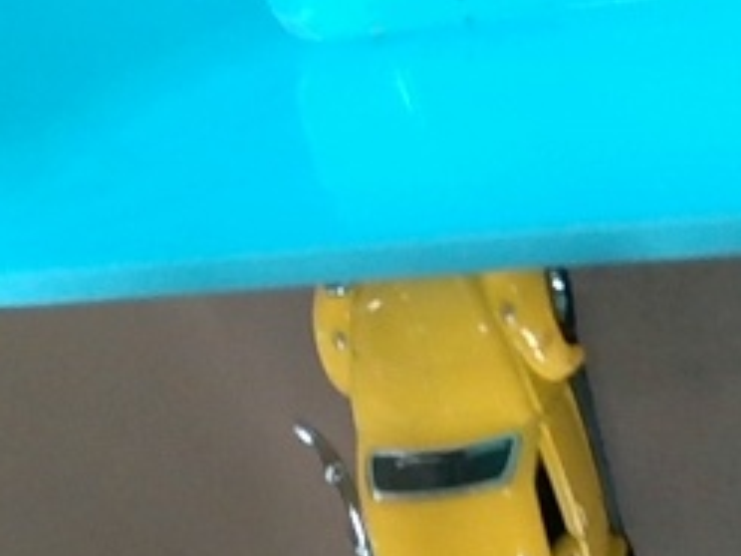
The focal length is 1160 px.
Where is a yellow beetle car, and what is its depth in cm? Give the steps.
Position in the image: (485, 524)
Opposite edges: (353, 516), (600, 457)
Size in pixels = √((600 − 353)² + (516 − 457)²) = 254 px
Physical size ≈ 5.0 cm
Depth = focal length × physical size / size in pixels = 1160 × 5.0 / 254 = 22.8 cm
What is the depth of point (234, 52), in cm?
19.0
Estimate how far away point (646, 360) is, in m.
0.23
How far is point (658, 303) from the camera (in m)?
0.22
